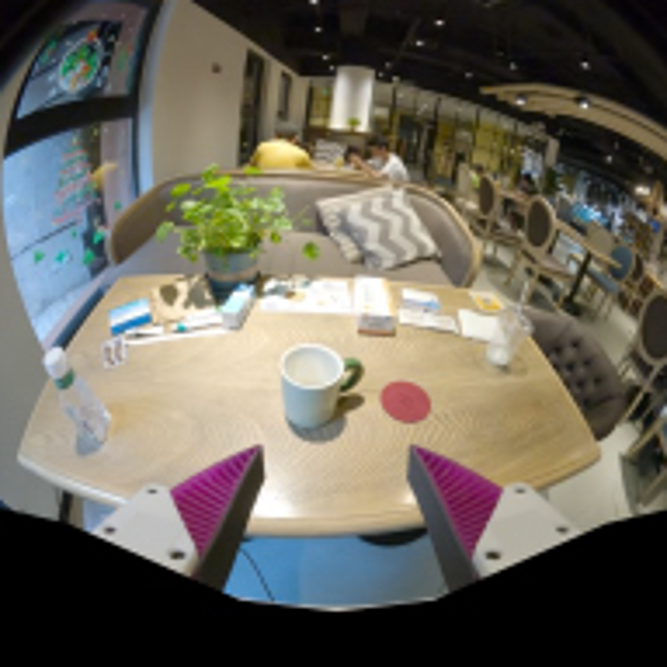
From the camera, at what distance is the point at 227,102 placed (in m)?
2.29

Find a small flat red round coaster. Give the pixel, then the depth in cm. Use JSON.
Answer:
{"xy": [404, 397], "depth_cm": 50.4}

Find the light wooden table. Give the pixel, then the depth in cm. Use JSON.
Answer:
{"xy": [279, 456], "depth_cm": 39.7}

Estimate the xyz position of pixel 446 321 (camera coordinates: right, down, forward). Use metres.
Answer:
(0.272, -0.030, 0.700)

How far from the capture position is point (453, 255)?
4.491ft

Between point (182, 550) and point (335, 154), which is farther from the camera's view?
point (335, 154)

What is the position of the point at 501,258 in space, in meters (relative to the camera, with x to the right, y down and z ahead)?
(2.165, -0.969, 3.403)

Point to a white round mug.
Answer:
[314,383]

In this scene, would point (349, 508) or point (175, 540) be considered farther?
point (349, 508)

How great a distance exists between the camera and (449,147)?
501.4cm

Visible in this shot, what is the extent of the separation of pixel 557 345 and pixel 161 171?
2401 millimetres

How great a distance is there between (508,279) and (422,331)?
9.067ft

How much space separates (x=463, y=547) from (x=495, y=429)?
473 mm

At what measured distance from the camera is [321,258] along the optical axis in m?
1.36

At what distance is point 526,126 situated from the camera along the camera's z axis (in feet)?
14.19

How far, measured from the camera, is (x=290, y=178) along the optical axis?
1501 millimetres

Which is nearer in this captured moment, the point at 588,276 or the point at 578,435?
the point at 578,435

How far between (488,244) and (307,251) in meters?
3.85

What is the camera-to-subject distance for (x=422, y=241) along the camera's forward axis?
1.41 m

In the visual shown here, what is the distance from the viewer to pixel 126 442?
0.36 metres

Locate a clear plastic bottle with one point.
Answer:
(88,411)

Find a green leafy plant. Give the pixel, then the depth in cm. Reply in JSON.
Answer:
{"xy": [227, 217], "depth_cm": 57.3}

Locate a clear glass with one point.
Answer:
(505,331)
